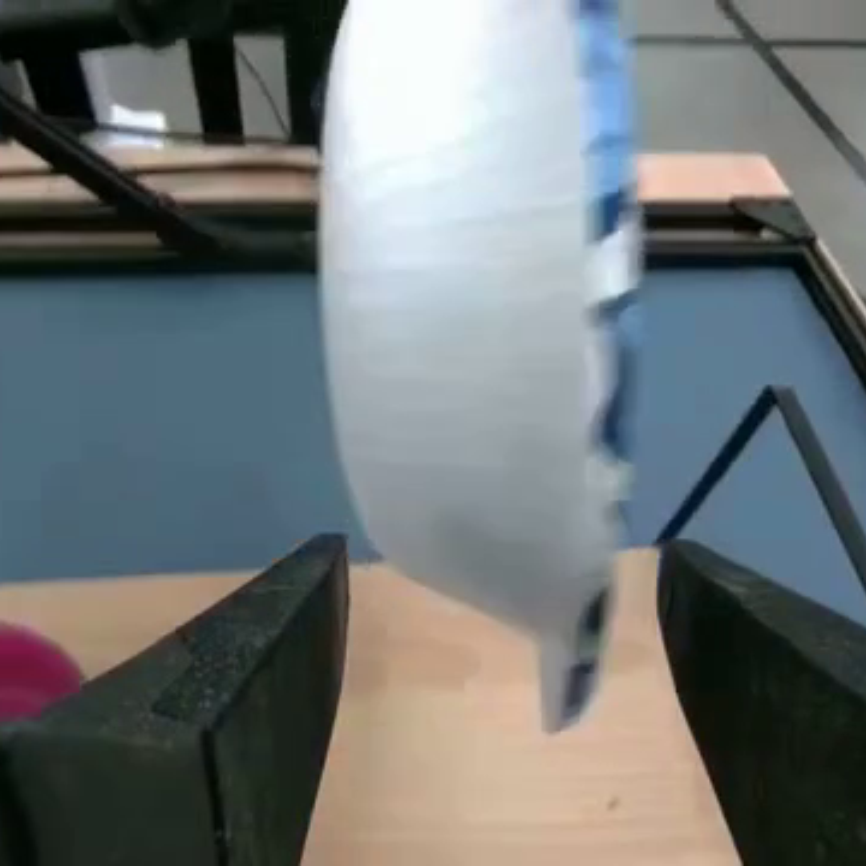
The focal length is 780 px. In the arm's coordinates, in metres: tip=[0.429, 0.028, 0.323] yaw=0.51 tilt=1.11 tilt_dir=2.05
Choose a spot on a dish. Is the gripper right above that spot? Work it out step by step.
Dish: at (475, 313)
Going straight down, the gripper lands: below the picture
Offset right in the picture: about -0.007 m
Offset up in the picture: about 0.023 m
Picture right, in the arm's axes = (cos(yaw), sin(yaw)) = (cos(0.51), sin(0.51)) = (0.873, 0.488)
Picture up, in the arm's axes = (-sin(yaw), cos(yaw)) = (-0.488, 0.873)
Move = offset right * picture right + offset up * picture up = -0.007 * (0.873, 0.488) + 0.023 * (-0.488, 0.873) = (-0.017, 0.017) m
Target = tip + move = (0.429, 0.028) + (-0.017, 0.017) = (0.412, 0.045) m
Distance to move = sqrt((-0.017)^2 + 0.017^2) = 0.024 m
Lined up (within 0.02 m)? 0.024 >= 0.02, so no
